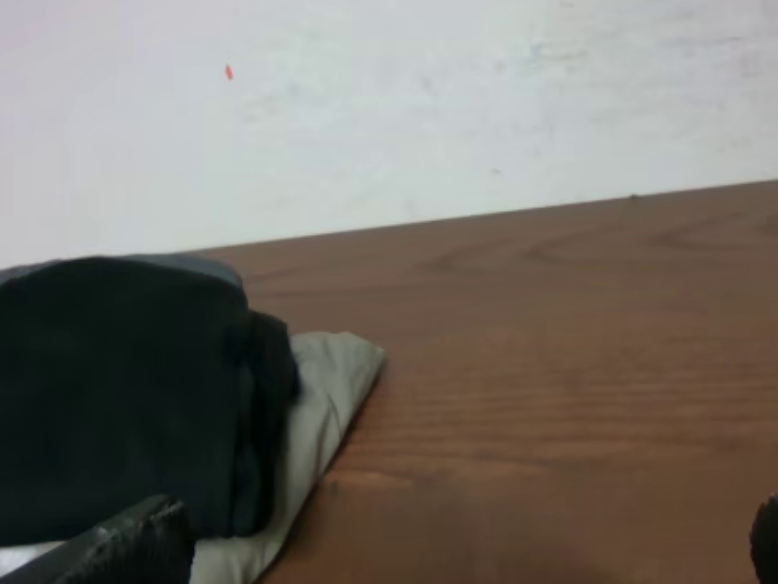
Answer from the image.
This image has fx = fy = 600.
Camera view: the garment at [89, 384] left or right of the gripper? Going by the photo, left.
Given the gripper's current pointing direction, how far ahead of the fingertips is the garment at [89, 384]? That'd be 14.3 cm.
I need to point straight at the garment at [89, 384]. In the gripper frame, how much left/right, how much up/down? Move the gripper 16.3 cm to the left and 6.7 cm down.
